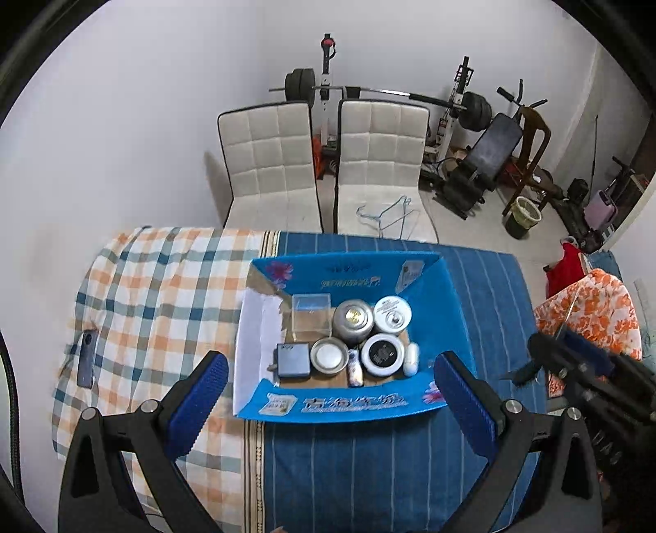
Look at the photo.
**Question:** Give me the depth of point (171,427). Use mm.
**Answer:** around 62 mm

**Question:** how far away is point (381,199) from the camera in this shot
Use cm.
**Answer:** around 106.5 cm

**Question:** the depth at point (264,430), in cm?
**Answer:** around 35.4 cm

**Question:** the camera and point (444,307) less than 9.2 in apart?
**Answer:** nope

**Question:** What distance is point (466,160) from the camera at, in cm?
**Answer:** around 143.0 cm

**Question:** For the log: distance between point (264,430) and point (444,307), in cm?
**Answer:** around 35.9 cm

